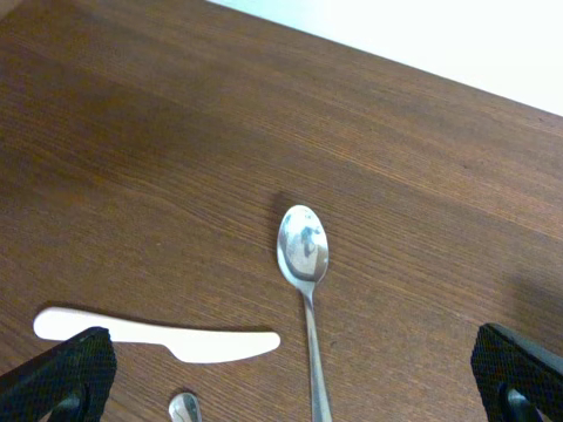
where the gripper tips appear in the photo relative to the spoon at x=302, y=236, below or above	below
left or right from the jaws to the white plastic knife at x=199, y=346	left
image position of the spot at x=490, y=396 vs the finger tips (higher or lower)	lower
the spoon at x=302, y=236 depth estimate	296 mm
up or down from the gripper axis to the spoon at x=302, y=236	down
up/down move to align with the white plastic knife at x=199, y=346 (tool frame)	down 137 mm
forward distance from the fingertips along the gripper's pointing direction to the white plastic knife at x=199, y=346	134 mm
